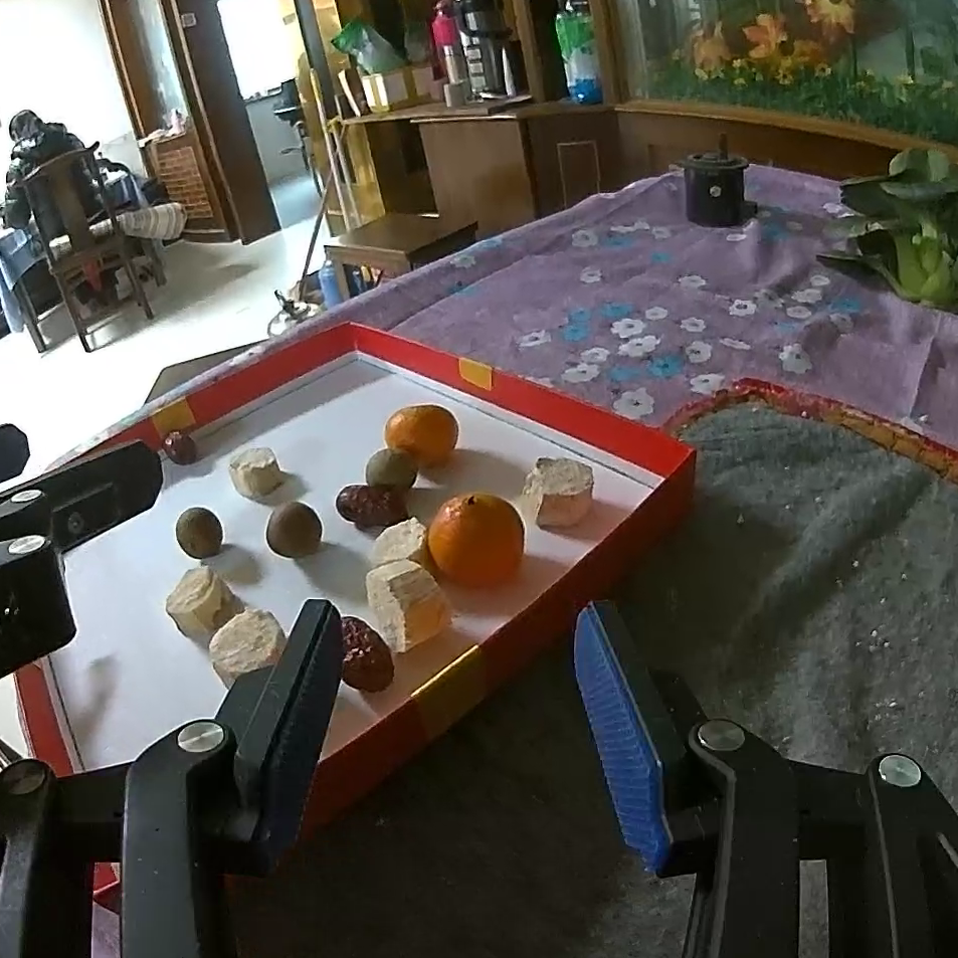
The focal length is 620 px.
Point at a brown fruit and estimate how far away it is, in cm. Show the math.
Position in the image: (368, 660)
Edges: (367, 624), (367, 693)
Size in the image = 693 - 624 = 69 px
Real size ≈ 2.3 cm
Depth = focal length × real size / size in the image = 620 × 2.3 / 69 = 20.7 cm
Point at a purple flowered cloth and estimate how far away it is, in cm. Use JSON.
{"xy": [613, 302], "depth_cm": 42.2}
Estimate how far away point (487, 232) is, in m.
1.714
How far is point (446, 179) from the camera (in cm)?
171.7
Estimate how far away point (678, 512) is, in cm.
23.6
